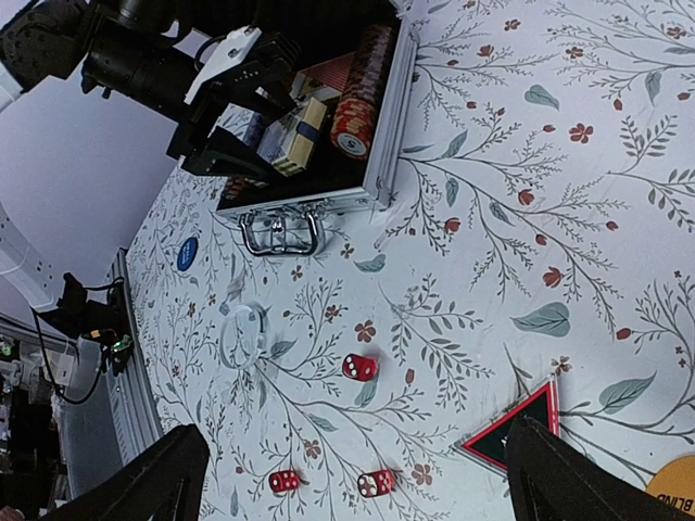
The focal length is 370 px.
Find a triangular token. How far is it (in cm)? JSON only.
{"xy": [483, 445], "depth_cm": 17.5}
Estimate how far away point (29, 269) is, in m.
0.386
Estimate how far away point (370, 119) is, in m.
0.282
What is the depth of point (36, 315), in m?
0.423
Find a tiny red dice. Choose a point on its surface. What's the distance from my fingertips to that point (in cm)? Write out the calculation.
Where the fingertips would meet: at (354, 448), depth ≈ 9.3 cm
Tiny red dice: at (358, 368), depth ≈ 23.1 cm
Ahead = object depth - fingertip depth = 23.1 - 9.3 = 13.8 cm
Right of the fingertips ≈ 0.5 cm
Down from the fingertips ≈ 1.8 cm
Straight-line distance = √(ahead² + right² + down²) = √(13.8² + 0.5² + 1.8²) = 13.9 cm
